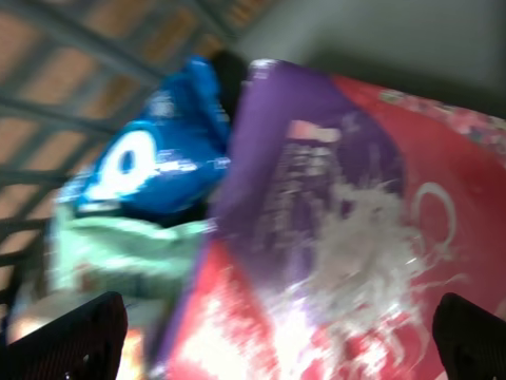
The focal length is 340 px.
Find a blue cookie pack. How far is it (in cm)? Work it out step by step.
Pixel: (161, 165)
Endpoints: (126, 125), (207, 195)
Span in pixels = sqrt((207 - 126)^2 + (195 - 125)^2) = 107 px
Real span ≈ 4.8 cm
Distance from the camera = focal length * real span / span in pixels = 340 * 4.8 / 107 = 15.3 cm
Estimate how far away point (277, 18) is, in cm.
16.5
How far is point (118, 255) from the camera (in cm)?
16.3
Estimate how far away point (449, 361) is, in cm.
8.8
